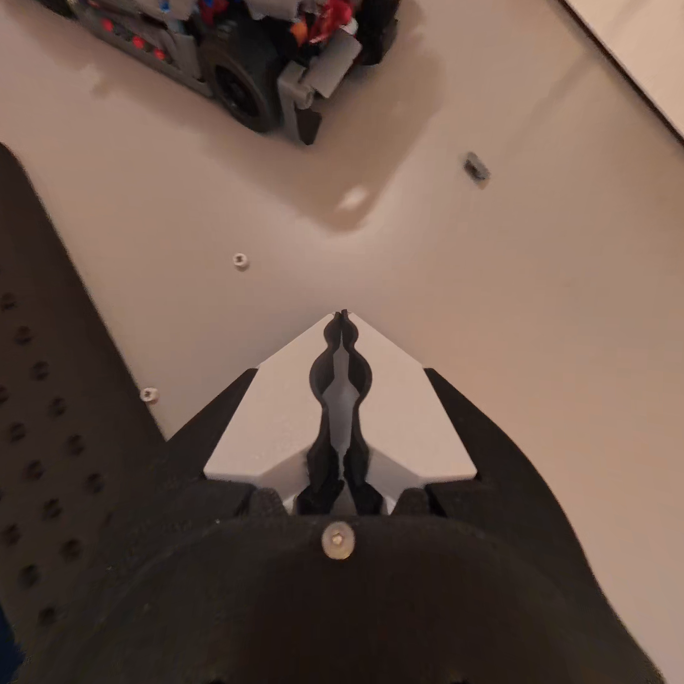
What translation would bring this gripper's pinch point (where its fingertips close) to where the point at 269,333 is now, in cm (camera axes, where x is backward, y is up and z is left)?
(-1.0, -1.0, 4.2)

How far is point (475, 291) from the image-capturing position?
0.16 m

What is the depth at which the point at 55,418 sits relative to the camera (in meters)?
0.14

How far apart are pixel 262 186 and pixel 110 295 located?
4.39 inches

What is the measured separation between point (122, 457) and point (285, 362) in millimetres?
114

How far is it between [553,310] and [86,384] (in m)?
0.25

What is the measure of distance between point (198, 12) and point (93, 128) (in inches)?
4.17

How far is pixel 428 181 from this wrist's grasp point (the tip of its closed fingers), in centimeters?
9.2

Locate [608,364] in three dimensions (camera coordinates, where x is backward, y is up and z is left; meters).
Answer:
(-0.148, -0.012, -0.137)

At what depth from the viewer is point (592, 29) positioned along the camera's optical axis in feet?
0.53

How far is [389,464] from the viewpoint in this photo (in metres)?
0.07

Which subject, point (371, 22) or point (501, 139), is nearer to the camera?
point (371, 22)

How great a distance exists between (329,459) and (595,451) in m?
0.14

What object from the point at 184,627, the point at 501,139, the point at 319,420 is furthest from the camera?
the point at 501,139

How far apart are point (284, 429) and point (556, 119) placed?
219 mm

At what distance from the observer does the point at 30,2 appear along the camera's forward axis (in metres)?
0.19

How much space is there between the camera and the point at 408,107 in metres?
0.17

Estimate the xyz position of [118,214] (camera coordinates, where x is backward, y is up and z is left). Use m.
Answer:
(-0.176, 0.078, 0.137)

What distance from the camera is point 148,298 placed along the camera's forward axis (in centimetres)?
16.9

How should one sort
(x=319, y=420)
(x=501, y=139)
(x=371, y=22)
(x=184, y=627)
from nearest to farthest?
(x=184, y=627), (x=319, y=420), (x=371, y=22), (x=501, y=139)

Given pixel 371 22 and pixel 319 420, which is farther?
pixel 371 22

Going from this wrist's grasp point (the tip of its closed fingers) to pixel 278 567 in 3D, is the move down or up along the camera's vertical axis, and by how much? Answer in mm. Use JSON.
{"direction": "down", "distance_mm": 51}

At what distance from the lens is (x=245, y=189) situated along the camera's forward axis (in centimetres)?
17.1

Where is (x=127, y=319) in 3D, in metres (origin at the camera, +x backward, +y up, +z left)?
(-0.169, 0.013, 0.126)

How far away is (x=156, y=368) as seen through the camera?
0.541ft

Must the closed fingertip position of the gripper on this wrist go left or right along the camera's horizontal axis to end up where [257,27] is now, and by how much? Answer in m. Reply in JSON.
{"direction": "left", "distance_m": 0.040}

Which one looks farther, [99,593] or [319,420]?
[319,420]
